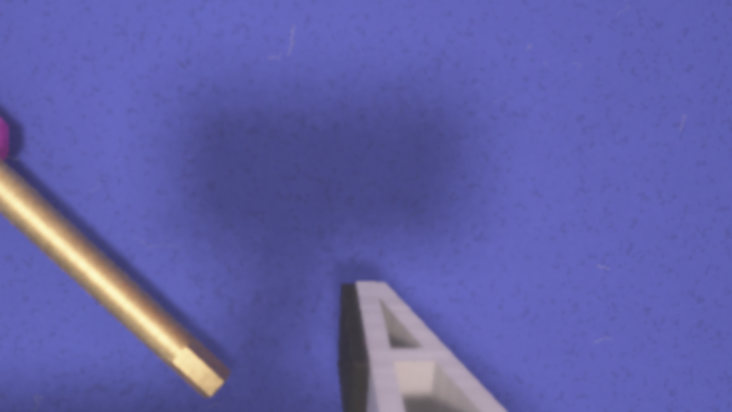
- I'd like to know which is nearer the camera: point (666,91) or point (40,87).
- Point (40,87)
- What is the Euclidean distance between point (258,70) and point (666,91)?
- 8.6 centimetres
- What's the depth of point (89,134) in this frame?
- 13.5 centimetres
- What's the 3D distance point (178,136) to point (221,162)?
- 1.0 centimetres
- Work out how far point (65,287) is from point (40,87).
- 3.9 centimetres
- Report the depth value at point (258,70).
- 14.1 centimetres
- what depth is point (178,136) at
- 13.9 centimetres
- please estimate depth for point (221,162)
- 14.0 centimetres
